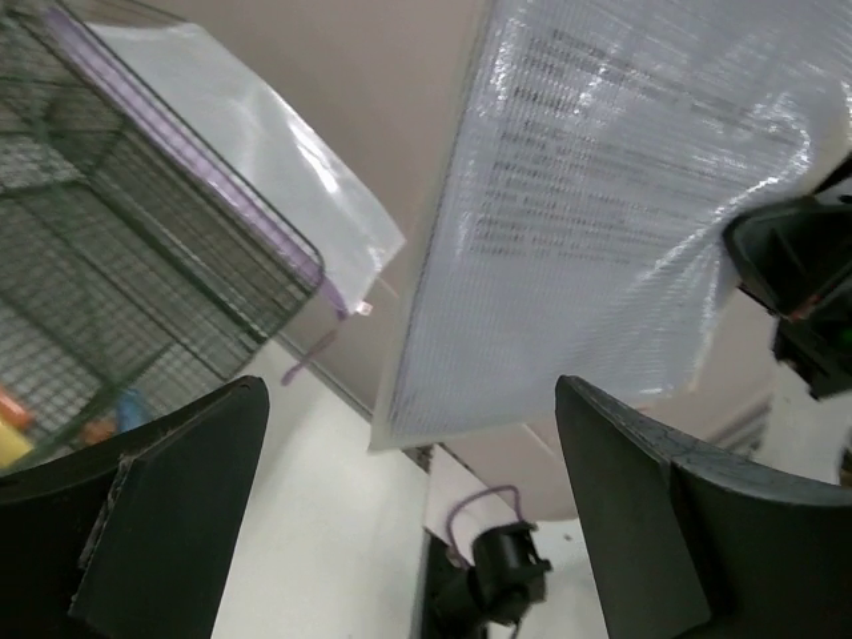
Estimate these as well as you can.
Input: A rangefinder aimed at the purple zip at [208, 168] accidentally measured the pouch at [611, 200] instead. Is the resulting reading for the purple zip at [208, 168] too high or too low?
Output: too low
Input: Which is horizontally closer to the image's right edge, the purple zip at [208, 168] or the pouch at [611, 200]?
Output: the pouch
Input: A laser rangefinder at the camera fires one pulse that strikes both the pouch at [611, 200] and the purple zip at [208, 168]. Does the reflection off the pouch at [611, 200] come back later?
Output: no
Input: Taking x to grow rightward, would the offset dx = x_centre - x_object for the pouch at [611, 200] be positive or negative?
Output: negative
